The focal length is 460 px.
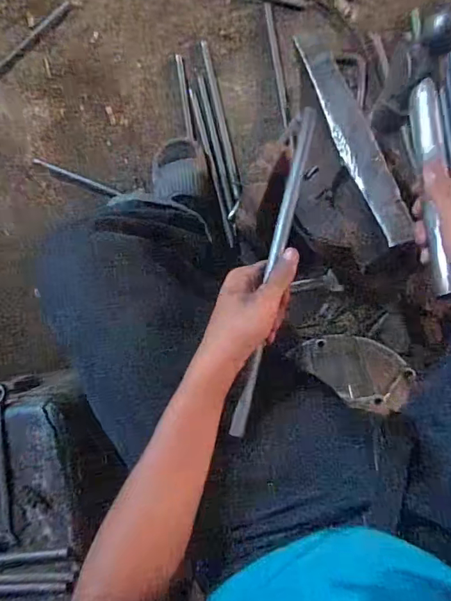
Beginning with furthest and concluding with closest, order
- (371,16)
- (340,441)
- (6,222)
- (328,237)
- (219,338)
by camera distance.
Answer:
(6,222)
(371,16)
(328,237)
(340,441)
(219,338)

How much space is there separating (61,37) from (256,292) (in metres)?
0.88

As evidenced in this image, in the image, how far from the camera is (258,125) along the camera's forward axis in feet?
3.07

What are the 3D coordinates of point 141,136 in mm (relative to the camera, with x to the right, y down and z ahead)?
(-177, -347, 976)

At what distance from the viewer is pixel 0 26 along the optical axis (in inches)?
39.94

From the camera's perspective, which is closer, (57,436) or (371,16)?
(57,436)

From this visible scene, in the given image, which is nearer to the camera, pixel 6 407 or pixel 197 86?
pixel 6 407

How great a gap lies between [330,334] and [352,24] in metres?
0.62

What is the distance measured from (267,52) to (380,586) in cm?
92.9

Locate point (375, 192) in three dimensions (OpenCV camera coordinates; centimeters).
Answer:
(18.6, -13.4, 57.1)

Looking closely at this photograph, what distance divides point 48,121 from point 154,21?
30.8 centimetres

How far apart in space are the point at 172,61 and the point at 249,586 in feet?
3.08

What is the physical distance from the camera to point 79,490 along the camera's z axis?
599 millimetres

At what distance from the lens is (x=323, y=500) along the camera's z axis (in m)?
0.46

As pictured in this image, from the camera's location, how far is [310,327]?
92.2 cm

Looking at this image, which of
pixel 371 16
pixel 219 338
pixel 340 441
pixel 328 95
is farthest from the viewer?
pixel 371 16

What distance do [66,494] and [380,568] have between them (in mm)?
410

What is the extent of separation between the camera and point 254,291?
43.3 centimetres

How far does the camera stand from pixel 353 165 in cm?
57.3

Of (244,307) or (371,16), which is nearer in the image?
(244,307)

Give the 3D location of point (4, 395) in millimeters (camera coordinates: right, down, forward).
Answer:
(-289, 124, 600)

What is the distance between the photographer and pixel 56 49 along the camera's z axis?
0.99 meters

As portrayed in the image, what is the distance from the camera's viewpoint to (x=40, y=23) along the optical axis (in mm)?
1002
